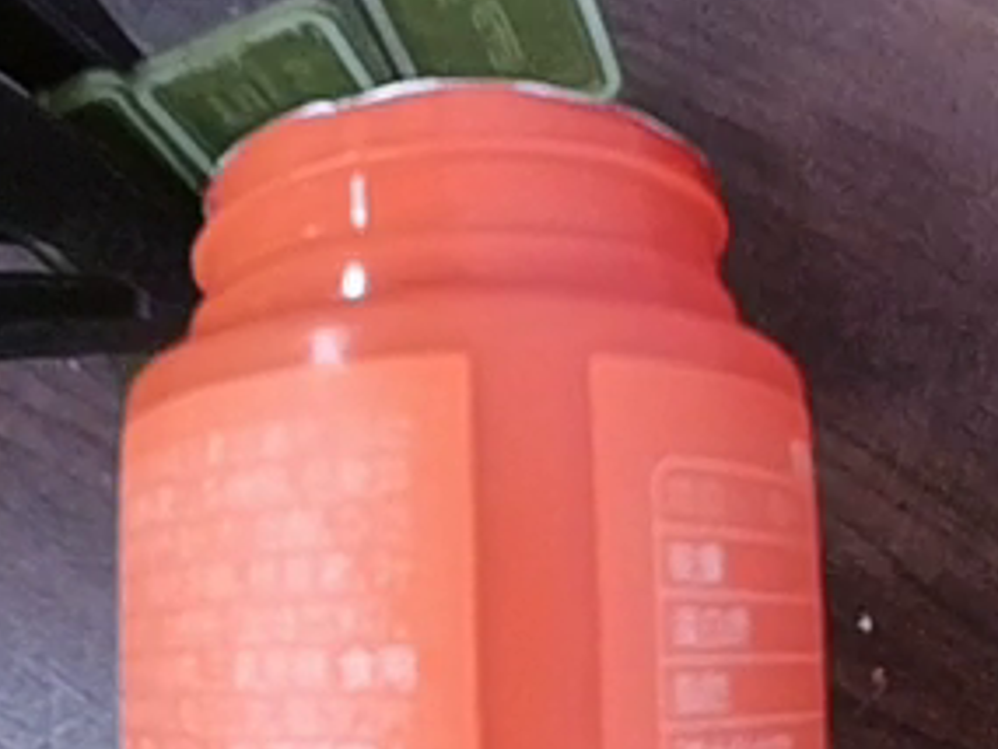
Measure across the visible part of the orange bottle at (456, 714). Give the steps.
Actual size: about 5.0 cm
Opposite edges: (127, 714), (824, 714)
Size in the image = 824 - 127 = 697 px
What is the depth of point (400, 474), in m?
0.072
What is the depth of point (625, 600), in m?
0.071
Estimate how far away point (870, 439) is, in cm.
16.5
